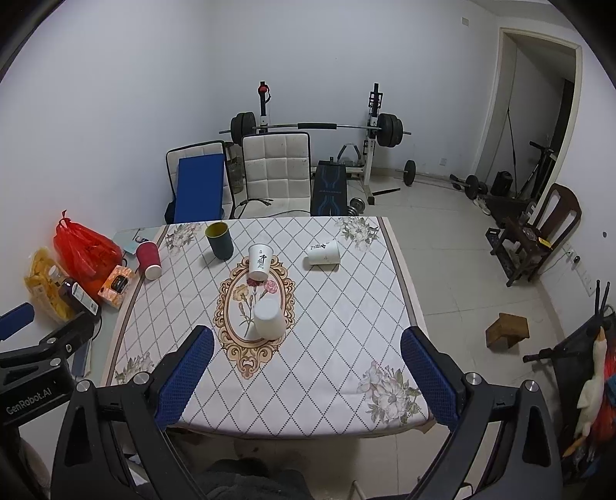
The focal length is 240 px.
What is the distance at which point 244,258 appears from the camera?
0.72 meters

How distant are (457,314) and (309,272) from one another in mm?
1266

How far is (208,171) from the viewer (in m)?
1.23

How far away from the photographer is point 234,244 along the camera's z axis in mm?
770

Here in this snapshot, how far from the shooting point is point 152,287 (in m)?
0.65

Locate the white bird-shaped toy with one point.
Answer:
(589, 389)

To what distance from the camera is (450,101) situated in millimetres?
1782

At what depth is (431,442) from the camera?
2.640ft

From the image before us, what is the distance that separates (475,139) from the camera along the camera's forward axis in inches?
81.43

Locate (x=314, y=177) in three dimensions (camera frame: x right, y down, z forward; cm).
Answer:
(8.2, -77.4, 210.5)

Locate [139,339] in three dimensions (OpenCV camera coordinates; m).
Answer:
(-0.473, 0.224, 0.526)

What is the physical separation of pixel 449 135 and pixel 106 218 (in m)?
3.15

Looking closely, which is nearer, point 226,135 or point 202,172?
point 202,172

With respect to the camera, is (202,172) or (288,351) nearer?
(288,351)

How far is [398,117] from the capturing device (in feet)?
6.61

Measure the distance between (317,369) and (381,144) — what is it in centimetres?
206.5

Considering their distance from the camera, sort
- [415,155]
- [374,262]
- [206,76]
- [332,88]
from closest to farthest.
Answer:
[374,262] < [206,76] < [332,88] < [415,155]

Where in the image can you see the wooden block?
[507,330]

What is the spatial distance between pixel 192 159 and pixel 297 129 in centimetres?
117.1
